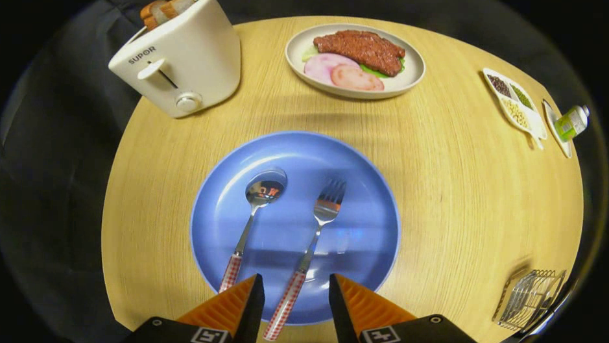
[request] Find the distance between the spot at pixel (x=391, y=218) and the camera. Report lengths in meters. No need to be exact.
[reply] Looks like 0.18 m.
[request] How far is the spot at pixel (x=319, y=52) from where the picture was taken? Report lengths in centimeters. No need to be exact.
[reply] Looks like 28 cm.
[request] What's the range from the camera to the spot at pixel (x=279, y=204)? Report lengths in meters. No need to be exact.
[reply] About 0.21 m from the camera.
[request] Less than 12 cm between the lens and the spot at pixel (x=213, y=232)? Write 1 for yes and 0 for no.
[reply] 0
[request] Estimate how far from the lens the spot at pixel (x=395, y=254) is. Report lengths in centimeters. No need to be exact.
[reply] The spot at pixel (x=395, y=254) sits about 16 cm away.
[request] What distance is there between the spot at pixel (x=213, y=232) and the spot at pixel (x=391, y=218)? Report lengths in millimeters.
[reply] I get 183 mm.
